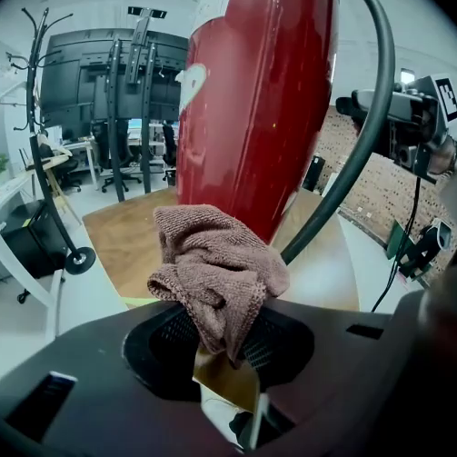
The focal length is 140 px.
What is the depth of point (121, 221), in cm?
27.5
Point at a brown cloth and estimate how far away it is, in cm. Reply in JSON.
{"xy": [213, 291], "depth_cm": 7.8}
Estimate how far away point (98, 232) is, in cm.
23.5
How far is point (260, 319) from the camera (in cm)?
6.7
